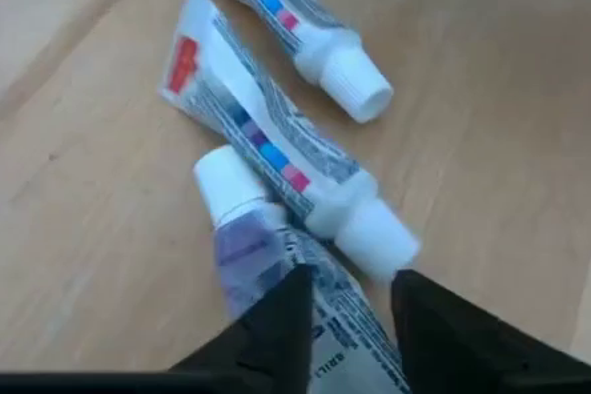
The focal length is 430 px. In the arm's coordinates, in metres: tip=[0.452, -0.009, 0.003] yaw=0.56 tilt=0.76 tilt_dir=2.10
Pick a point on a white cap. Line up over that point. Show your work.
White cap: at (229, 173)
Going straight down, the gripper lands at: (348, 284)
Gap right in the picture ≈ -0.029 m
Gap up in the picture ≈ 0.022 m
Picture right, in the arm's axes = (cos(yaw), sin(yaw)) = (cos(0.56), sin(0.56)) = (0.847, 0.531)
Picture up, in the arm's axes = (-sin(yaw), cos(yaw)) = (-0.531, 0.847)
Move = gap right * picture right + gap up * picture up = -0.029 * (0.847, 0.531) + 0.022 * (-0.531, 0.847) = (-0.036, 0.003) m
New position = tip + move = (0.452, -0.009) + (-0.036, 0.003) = (0.416, -0.006) m
Length of the move = sqrt((-0.036)^2 + 0.003^2) = 0.036 m
Lined up before moving (within 0.02 m)? 0.036 >= 0.02, so no
